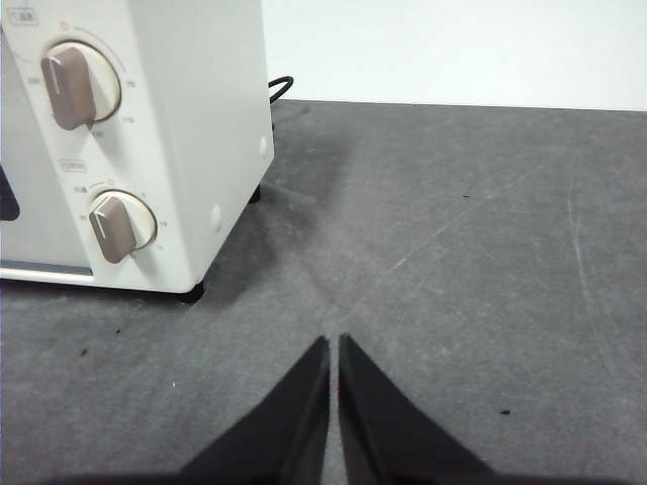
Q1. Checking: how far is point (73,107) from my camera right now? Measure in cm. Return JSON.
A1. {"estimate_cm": 20}

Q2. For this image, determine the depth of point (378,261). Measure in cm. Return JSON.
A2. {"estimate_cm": 35}

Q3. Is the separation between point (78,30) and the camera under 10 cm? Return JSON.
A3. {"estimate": false}

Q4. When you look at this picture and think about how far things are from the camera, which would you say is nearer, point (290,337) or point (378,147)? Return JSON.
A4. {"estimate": "point (290,337)"}

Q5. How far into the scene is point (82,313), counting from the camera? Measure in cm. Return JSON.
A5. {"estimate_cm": 30}

